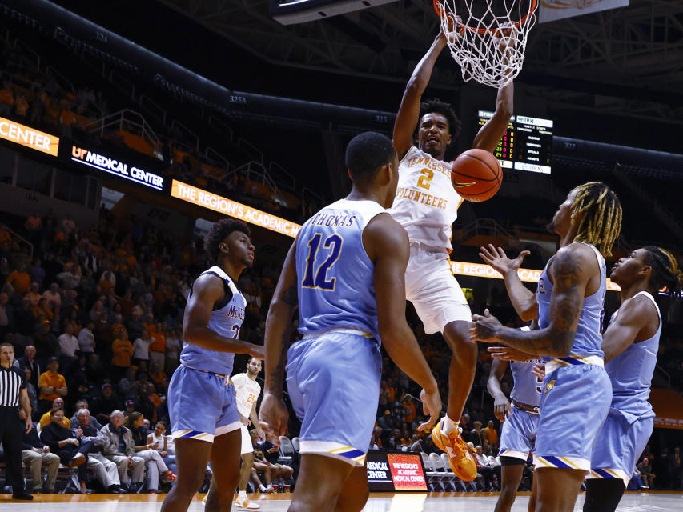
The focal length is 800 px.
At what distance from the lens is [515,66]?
6852 millimetres

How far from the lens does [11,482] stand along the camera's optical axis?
29.9 ft

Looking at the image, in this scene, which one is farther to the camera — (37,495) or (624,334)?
(37,495)

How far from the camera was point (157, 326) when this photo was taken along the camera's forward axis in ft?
50.7

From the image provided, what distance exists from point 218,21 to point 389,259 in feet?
76.4

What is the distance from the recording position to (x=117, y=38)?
2437cm

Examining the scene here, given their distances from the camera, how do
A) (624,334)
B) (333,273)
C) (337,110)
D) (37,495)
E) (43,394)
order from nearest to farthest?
(333,273), (624,334), (37,495), (43,394), (337,110)

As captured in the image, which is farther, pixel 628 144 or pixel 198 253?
pixel 628 144

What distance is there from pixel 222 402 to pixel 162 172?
13489 mm

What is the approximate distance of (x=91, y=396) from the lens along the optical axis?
1233cm

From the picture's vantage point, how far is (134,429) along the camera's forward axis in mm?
11542

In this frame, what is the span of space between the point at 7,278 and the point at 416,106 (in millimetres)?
10848

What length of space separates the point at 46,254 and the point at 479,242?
13.5 metres

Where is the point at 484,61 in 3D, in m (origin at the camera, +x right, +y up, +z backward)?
(1.32, 1.80, -7.40)

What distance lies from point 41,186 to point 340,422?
57.3 ft

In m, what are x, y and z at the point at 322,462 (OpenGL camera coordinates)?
(-0.07, -0.80, -3.07)

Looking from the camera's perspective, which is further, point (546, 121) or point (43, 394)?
point (546, 121)

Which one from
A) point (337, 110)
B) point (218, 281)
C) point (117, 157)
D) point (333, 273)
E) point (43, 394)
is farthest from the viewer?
point (337, 110)

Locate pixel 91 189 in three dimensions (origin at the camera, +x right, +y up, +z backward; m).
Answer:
(-6.24, 1.67, -19.80)

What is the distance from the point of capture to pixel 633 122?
29.2 metres

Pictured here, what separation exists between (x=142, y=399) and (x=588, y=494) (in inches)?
401

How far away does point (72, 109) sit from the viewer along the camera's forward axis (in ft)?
59.9

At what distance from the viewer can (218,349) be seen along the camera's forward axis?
16.1ft
